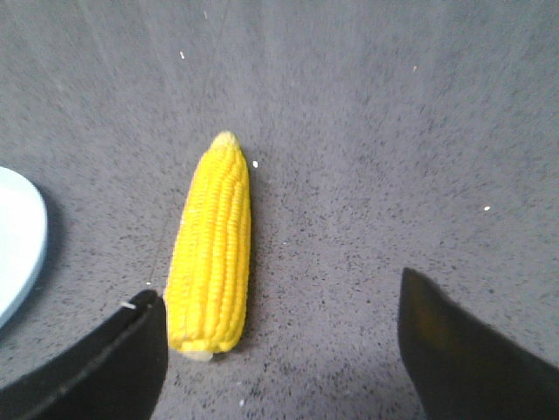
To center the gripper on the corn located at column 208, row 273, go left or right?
Left, as far as I can tell.
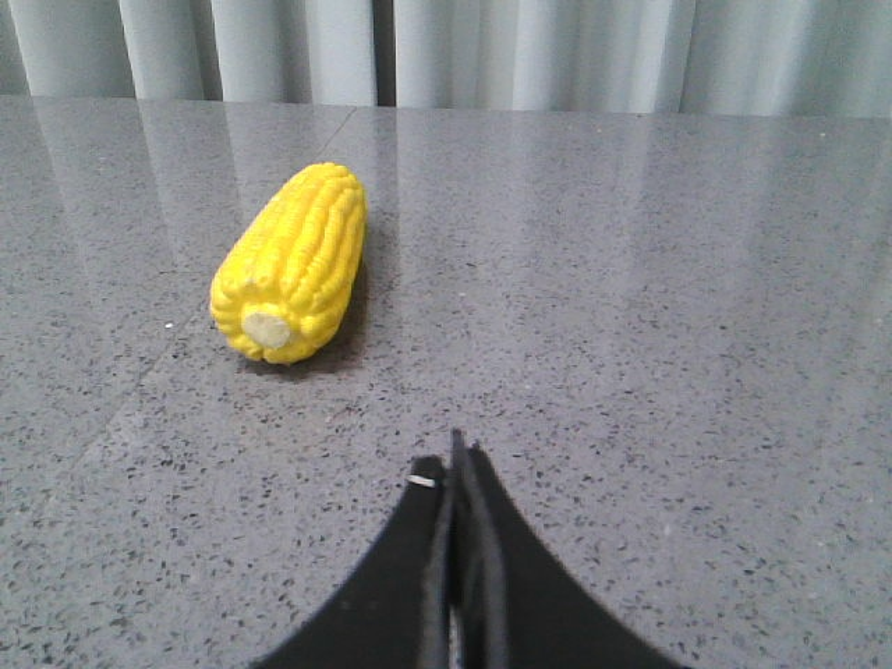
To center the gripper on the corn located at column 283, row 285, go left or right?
Left, as far as I can tell.
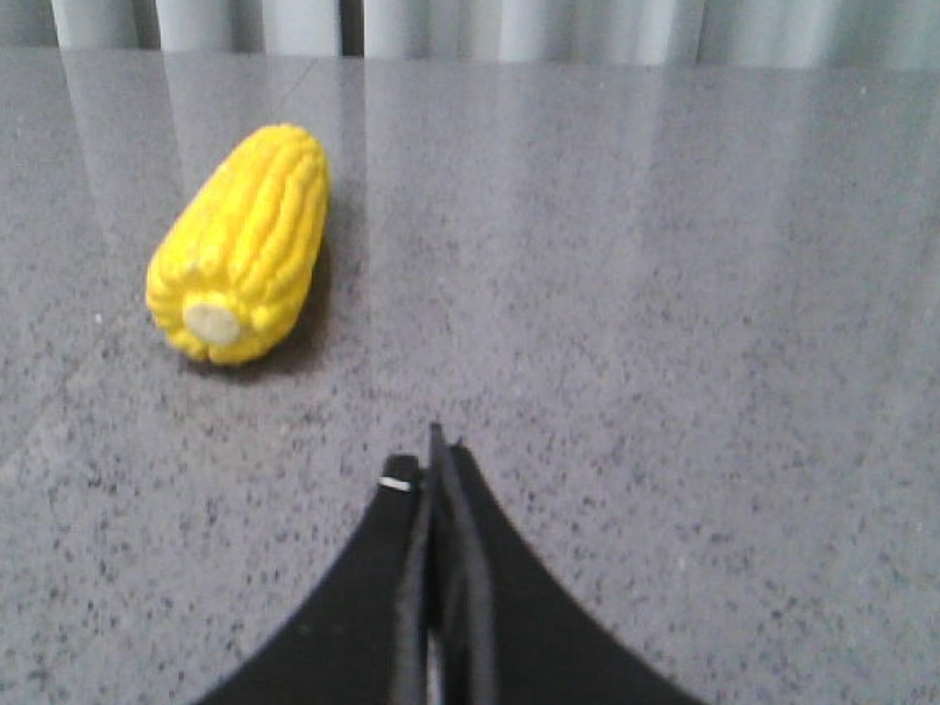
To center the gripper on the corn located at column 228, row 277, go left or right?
Left, as far as I can tell.
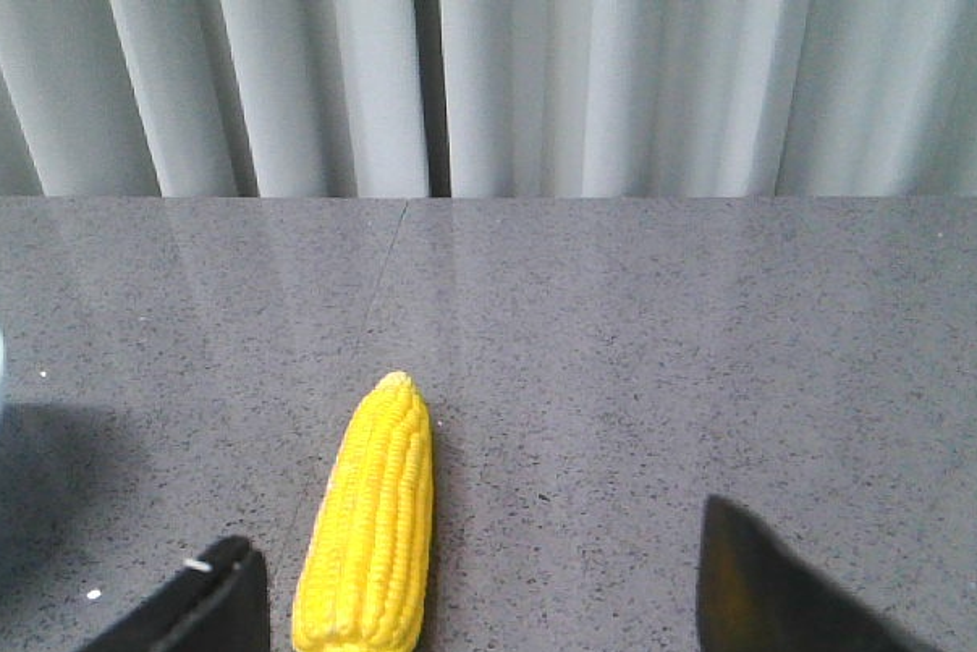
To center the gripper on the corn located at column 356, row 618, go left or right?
Left, as far as I can tell.
